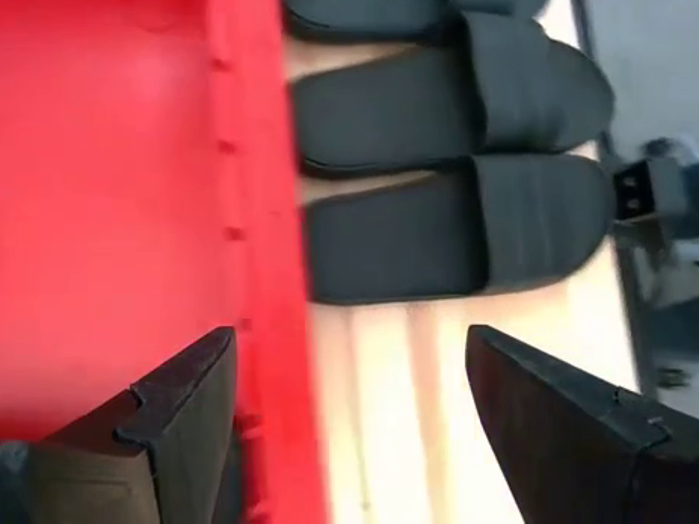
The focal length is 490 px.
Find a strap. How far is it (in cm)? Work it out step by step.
Location: (511, 41)
Edge pixels: (506, 17), (526, 150)
Size in the image = √((526 - 506)² + (150 - 17)²) = 134 px
Physical size ≈ 10.2 cm
Distance = focal length · physical size / size in the image = 490 · 10.2 / 134 = 37.3 cm
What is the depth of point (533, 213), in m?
0.337
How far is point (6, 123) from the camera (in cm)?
35.1
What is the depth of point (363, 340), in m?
0.368
